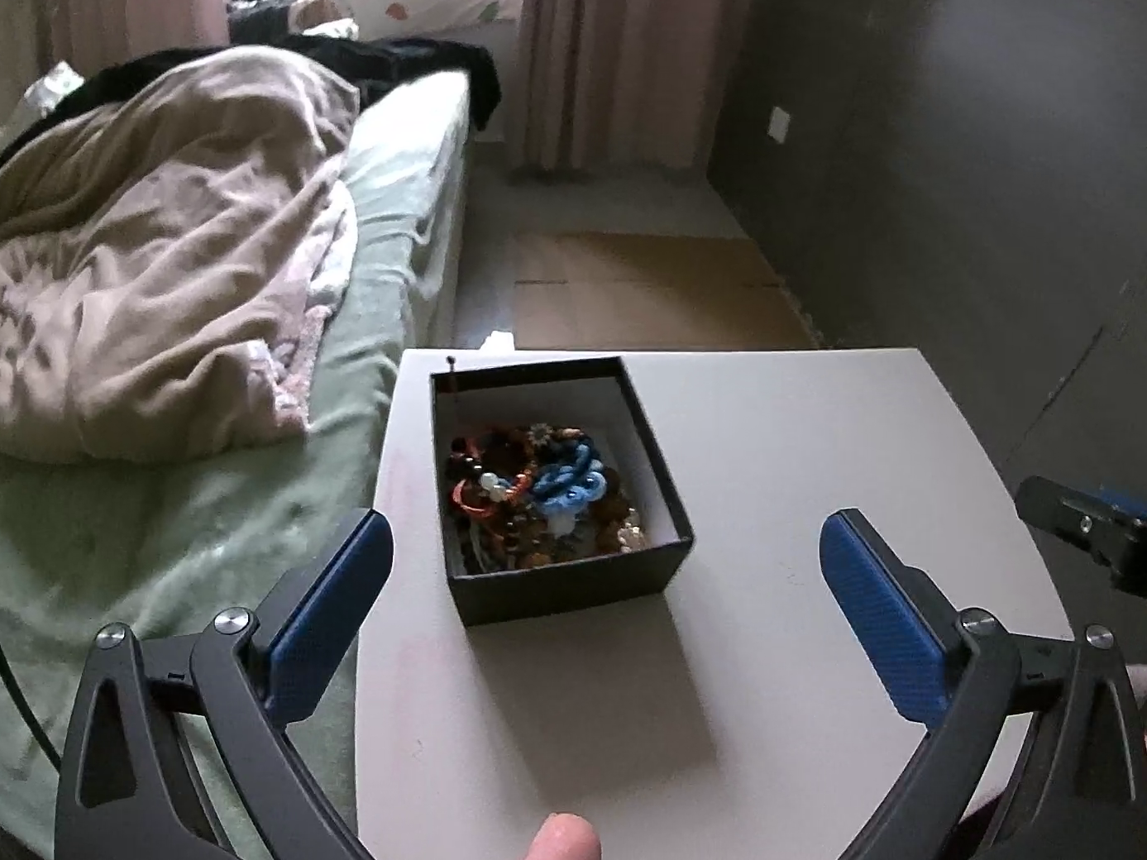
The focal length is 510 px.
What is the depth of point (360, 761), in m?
0.152
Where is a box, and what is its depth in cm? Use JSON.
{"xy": [588, 394], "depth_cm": 28.7}
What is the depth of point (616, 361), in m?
0.275
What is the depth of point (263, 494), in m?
0.245
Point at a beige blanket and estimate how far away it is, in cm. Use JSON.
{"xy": [225, 155], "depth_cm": 38.9}
